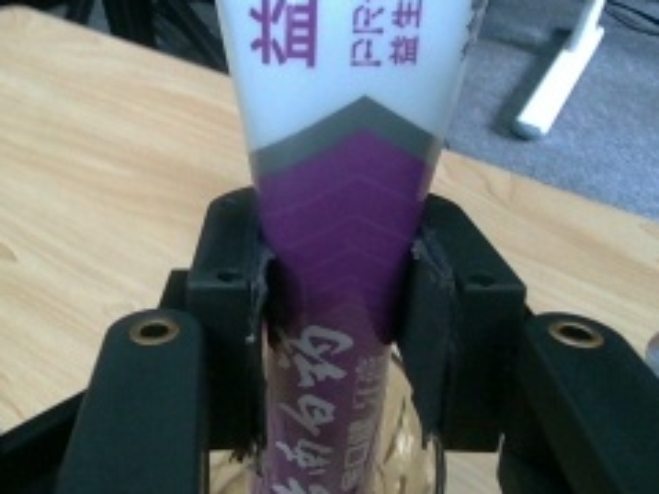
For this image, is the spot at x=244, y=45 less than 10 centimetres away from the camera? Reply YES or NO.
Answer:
YES.
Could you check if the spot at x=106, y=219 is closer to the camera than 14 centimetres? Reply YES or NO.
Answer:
NO.
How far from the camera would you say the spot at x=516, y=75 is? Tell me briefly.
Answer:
Around 145.6 centimetres.
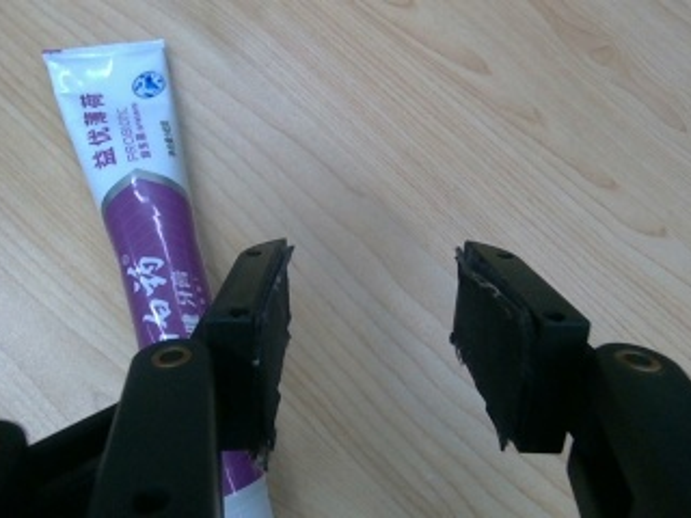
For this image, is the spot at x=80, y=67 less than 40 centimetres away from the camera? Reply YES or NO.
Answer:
YES.
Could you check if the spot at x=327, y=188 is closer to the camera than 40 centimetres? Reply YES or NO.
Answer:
YES.
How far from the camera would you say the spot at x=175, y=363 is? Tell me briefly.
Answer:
Around 7.0 centimetres.
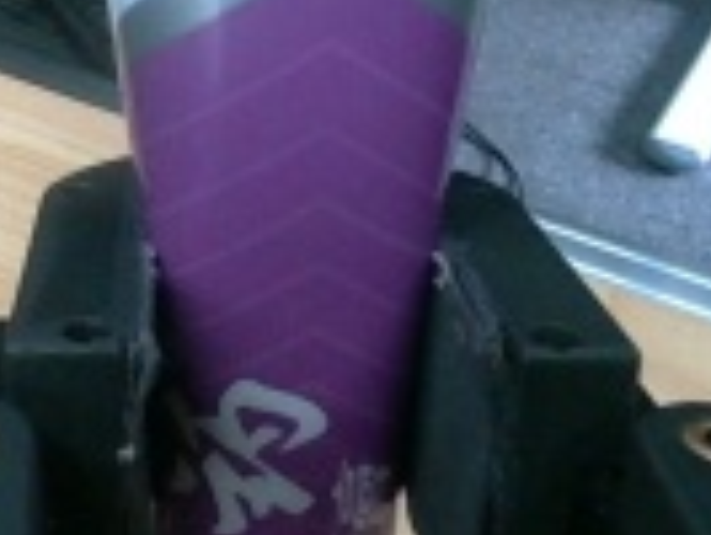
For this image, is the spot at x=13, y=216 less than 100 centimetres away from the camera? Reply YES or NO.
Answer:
YES.
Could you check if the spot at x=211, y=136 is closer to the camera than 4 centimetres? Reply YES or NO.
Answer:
NO.
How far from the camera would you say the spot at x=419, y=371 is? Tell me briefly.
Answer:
Around 9.2 centimetres.
